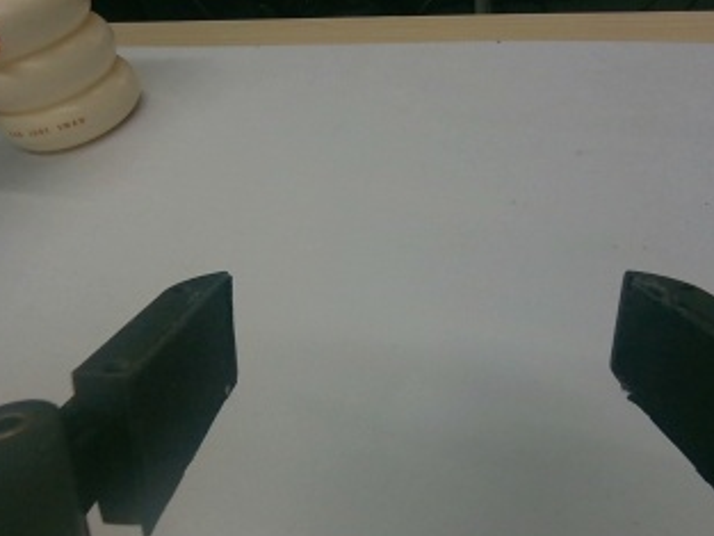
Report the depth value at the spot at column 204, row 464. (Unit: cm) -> approx. 17.6 cm
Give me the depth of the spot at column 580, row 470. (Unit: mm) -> approx. 150 mm
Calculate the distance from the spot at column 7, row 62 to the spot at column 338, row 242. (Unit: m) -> approx. 0.239 m
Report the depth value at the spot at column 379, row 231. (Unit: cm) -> approx. 23.7 cm
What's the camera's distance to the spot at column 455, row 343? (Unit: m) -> approx. 0.189 m
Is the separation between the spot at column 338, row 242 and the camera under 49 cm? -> yes
